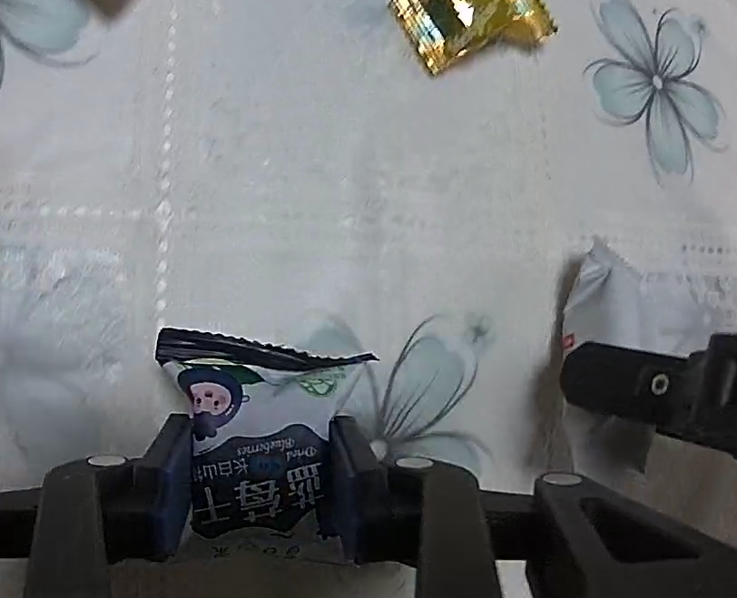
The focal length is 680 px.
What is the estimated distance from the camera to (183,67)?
18.6cm

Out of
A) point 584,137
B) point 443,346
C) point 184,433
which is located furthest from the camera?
point 584,137

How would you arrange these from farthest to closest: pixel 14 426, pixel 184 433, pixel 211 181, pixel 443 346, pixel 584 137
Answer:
pixel 584 137 → pixel 443 346 → pixel 211 181 → pixel 14 426 → pixel 184 433

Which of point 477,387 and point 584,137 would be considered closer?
point 477,387

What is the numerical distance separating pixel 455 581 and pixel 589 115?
0.205 m

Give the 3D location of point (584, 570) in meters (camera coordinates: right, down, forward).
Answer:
(0.027, 0.032, 0.074)

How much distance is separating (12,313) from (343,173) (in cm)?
10.4

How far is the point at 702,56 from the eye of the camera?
26.5 cm

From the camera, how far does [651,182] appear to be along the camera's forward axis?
0.245 m

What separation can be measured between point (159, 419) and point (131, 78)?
9.9cm

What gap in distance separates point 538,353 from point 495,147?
69 millimetres

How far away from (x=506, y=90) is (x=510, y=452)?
121mm

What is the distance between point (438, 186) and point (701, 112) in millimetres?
140

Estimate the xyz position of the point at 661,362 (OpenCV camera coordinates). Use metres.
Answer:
(0.074, 0.016, 0.159)

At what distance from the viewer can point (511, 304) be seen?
8.57 inches

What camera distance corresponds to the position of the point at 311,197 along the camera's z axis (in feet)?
0.646

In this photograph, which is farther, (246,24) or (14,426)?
(246,24)

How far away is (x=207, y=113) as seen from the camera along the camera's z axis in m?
0.188

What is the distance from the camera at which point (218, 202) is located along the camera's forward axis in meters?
0.187

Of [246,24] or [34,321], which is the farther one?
[246,24]

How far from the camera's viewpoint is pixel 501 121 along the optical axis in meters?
0.222

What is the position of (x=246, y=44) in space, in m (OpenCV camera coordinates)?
(-0.036, -0.078, 0.194)

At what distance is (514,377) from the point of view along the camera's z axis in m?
0.216
